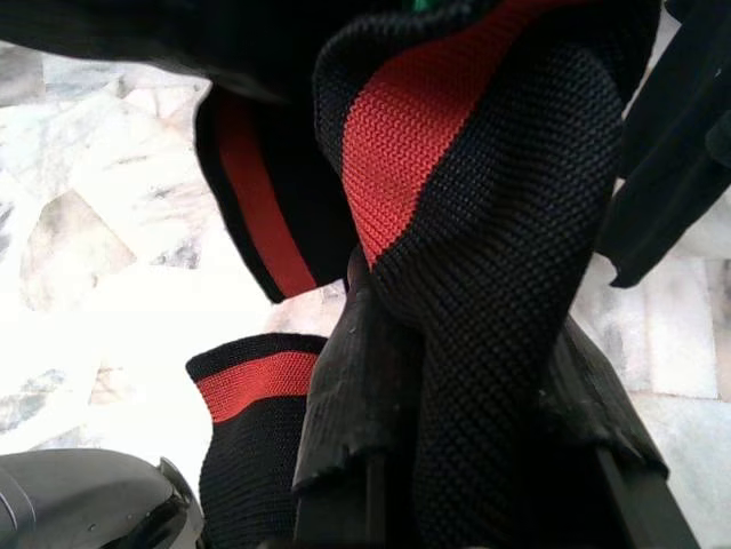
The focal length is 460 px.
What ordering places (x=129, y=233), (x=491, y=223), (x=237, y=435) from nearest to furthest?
(x=491, y=223)
(x=237, y=435)
(x=129, y=233)

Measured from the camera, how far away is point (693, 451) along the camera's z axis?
0.779m

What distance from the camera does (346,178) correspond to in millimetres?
62

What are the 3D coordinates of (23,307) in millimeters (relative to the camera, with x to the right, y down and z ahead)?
(-746, 79, 1010)

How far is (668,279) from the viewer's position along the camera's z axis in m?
0.933

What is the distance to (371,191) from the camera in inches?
2.37

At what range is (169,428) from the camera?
85.0 centimetres

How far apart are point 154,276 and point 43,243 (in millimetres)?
317

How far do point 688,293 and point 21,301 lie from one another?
140.5 cm

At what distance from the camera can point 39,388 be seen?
0.912 meters

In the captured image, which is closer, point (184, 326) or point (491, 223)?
point (491, 223)

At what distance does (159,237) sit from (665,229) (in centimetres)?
100.5

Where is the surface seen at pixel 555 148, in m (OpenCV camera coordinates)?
(0.022, -0.014, 0.052)

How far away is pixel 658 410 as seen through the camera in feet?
2.669

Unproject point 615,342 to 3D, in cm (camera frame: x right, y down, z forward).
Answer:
(47.7, 13.6, 87.6)

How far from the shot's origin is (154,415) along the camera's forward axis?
86.5cm

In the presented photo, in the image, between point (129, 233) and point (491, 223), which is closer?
point (491, 223)

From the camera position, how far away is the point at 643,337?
2.874 feet

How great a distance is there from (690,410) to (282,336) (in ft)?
3.123

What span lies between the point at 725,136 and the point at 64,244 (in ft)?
4.094

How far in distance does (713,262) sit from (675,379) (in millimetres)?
285

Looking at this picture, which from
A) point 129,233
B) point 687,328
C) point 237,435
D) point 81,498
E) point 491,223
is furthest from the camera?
point 129,233

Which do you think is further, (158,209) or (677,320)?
(158,209)
